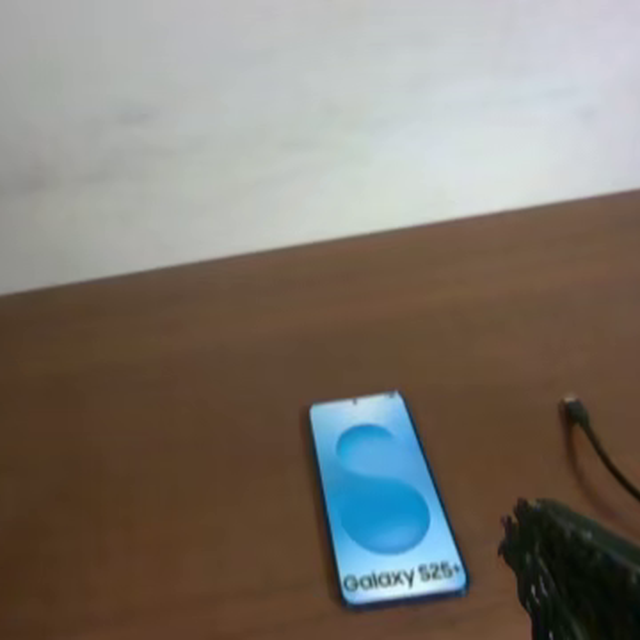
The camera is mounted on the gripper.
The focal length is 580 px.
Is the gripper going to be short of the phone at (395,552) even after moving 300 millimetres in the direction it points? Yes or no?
no
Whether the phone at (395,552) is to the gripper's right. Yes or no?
yes
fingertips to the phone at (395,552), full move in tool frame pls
right 85 millimetres, down 209 millimetres and forward 182 millimetres
